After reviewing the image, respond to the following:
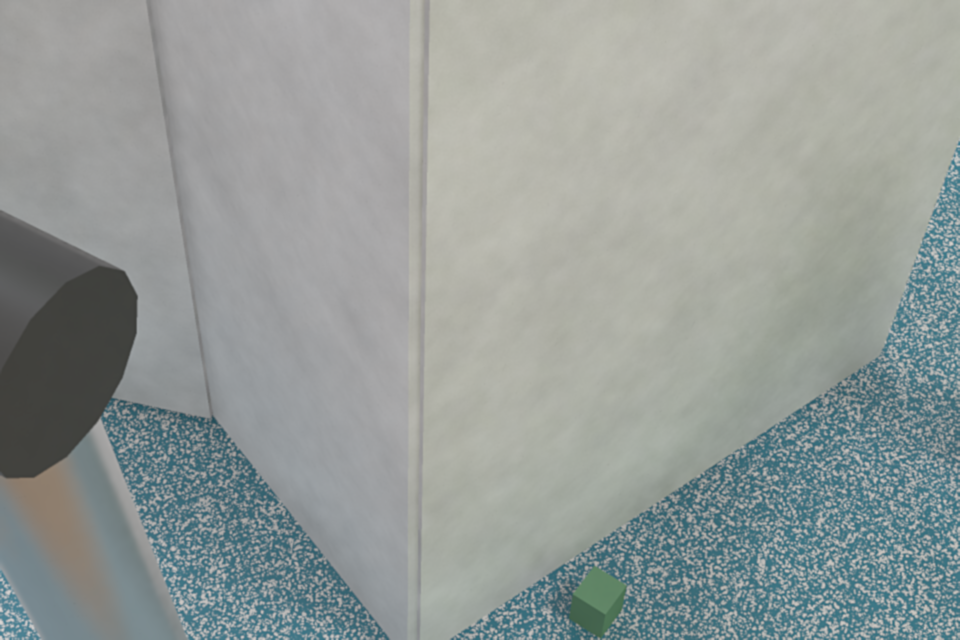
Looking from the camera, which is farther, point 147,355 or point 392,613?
point 147,355

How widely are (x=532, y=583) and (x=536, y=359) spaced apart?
27.2 centimetres

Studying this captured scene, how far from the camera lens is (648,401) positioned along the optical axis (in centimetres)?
110.1

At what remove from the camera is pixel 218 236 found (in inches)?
41.27

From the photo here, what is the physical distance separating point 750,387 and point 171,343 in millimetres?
404

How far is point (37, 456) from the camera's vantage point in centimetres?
57.6

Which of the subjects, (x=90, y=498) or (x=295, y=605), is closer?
(x=90, y=498)

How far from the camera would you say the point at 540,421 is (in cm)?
102.0

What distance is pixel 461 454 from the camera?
984mm

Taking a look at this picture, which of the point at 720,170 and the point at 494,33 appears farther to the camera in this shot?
the point at 720,170

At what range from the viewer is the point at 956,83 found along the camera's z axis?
3.514 feet

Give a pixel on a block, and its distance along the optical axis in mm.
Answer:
(597,602), 1140 mm

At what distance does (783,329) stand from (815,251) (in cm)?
7.5

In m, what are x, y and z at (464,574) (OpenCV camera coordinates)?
(-0.010, 0.163, 1.101)

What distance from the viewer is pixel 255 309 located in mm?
1056

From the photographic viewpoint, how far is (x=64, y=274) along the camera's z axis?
54.9 centimetres

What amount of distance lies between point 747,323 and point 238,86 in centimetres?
39.2

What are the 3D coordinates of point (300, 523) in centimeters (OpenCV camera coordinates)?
(-12.6, 14.3, 120.5)
